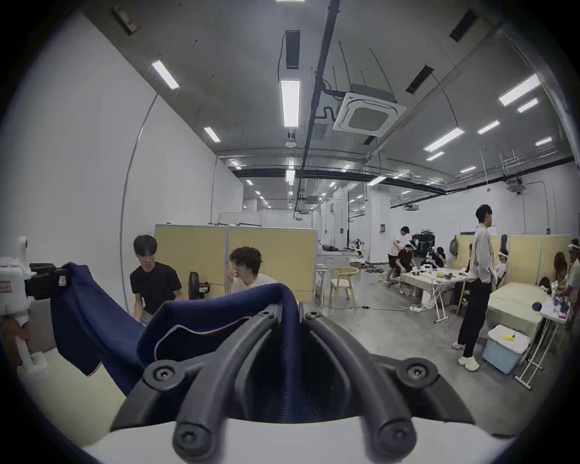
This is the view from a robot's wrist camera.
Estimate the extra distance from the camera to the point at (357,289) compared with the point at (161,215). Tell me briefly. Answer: Just about 2.1 meters.
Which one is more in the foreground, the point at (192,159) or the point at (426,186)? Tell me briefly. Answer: The point at (192,159), by the look of it.
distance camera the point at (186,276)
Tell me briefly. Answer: It's about 1.7 meters away.
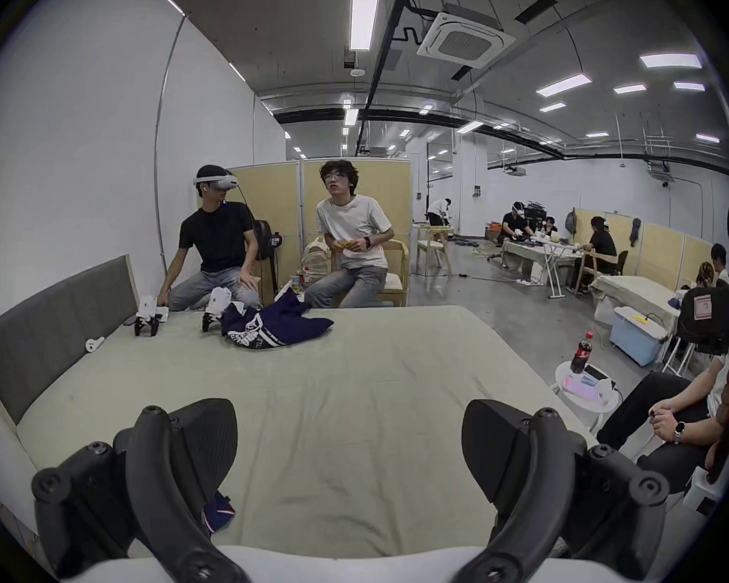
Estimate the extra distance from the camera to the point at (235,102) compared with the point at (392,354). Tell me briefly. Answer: Just about 1.4 meters.
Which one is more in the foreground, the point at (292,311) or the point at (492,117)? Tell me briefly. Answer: The point at (292,311), by the look of it.
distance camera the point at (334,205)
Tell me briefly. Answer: It's about 1.5 meters away.
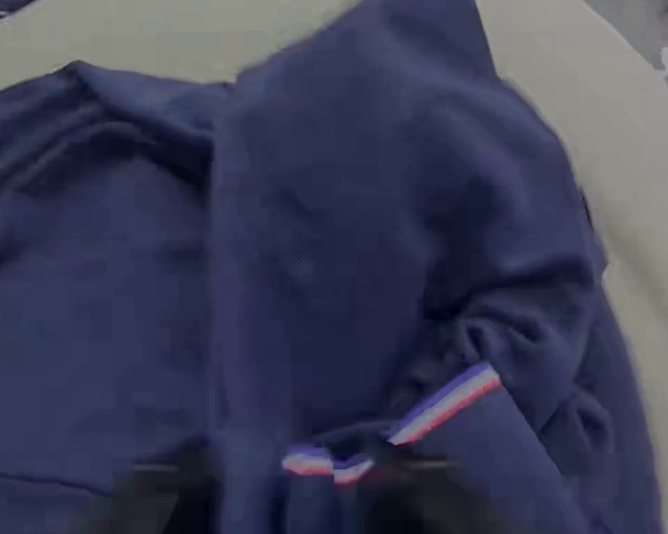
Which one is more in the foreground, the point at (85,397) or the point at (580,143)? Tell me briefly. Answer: The point at (85,397), by the look of it.
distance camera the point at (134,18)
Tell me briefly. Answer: It's about 0.3 meters away.
